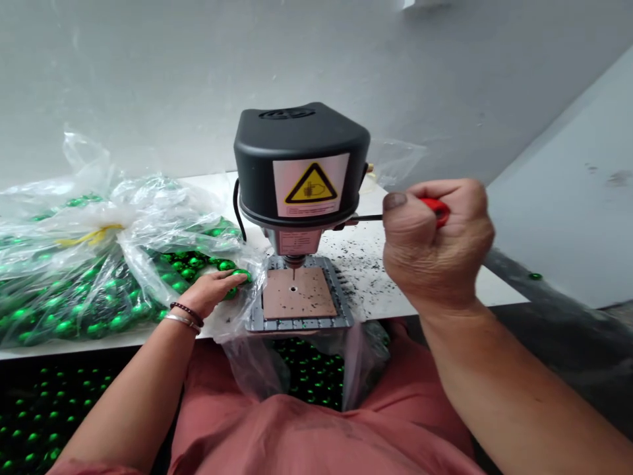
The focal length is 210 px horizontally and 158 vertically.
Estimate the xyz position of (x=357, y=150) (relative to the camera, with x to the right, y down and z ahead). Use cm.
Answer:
(2.2, -6.7, 12.9)

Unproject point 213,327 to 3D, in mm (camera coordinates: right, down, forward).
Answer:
(-165, 197, 307)

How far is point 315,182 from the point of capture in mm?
116

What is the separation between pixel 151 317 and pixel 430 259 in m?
0.38

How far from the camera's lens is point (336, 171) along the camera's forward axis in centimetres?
11.7

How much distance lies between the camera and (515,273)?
1.42 m

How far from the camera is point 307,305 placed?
335 millimetres

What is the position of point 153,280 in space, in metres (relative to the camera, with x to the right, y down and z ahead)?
(-0.258, 0.093, 0.277)

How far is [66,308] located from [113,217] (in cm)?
20.4

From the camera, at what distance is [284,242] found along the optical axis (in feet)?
0.65

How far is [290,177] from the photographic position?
0.366 feet

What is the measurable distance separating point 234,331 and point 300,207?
28.7cm

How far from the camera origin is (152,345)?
196 millimetres

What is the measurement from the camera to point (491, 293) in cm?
43.6

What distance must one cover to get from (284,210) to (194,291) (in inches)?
9.35

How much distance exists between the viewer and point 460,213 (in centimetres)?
14.8
